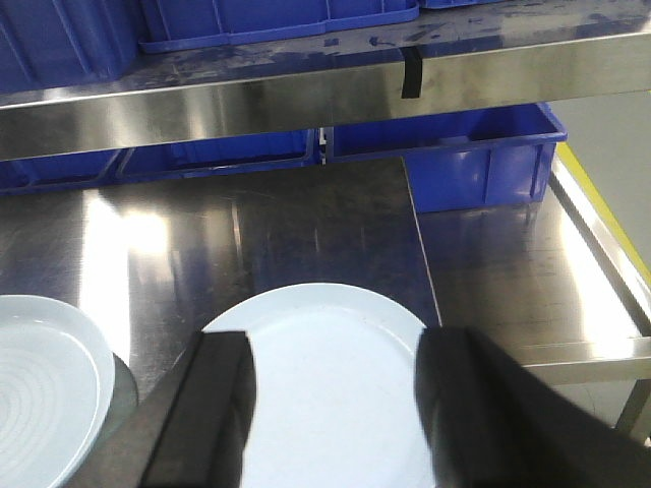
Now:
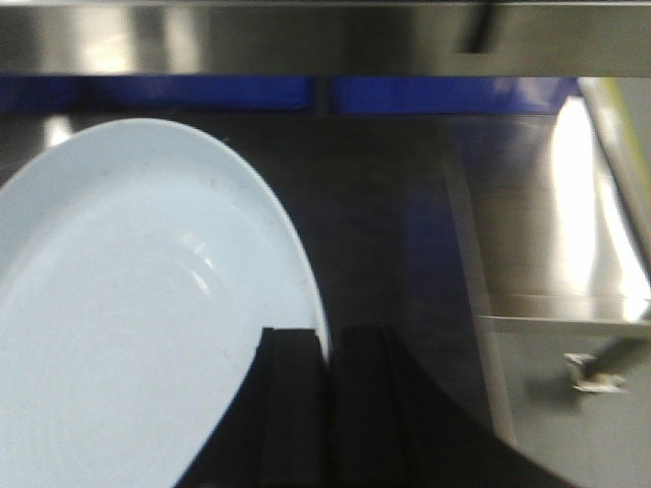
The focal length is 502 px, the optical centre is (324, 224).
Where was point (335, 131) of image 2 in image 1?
[319, 172]
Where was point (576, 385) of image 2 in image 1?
hidden
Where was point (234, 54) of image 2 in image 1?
[241, 118]
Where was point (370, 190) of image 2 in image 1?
[346, 201]
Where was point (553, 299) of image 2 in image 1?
[558, 347]
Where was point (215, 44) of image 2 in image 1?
[228, 112]
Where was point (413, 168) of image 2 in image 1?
[378, 185]
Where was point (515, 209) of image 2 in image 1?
[509, 279]
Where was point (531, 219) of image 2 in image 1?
[525, 284]
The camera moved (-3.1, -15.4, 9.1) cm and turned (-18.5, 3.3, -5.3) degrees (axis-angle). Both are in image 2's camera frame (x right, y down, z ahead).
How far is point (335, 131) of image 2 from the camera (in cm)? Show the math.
In image 1: (319, 172)
Lens distortion: small
With the camera's turn undone = (319, 172) rotated by (18.5, -3.3, 5.3) degrees = (301, -6)
Parallax in y = -6 - 131 = -137 px
Pixels from centre = -6 - 224 = -230 px
Depth = (focal length · move down - pixels from centre · move ahead) / parallax = (502 · (-15.4) - (-230) · 9.1) / (-137) = (-7730.8 - (-2093)) / (-137) = -5637.8 / (-137) = 41.2 cm
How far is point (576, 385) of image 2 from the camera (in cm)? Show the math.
In image 1: hidden, so can't triangulate
Estimated depth ≈ 104.5 cm
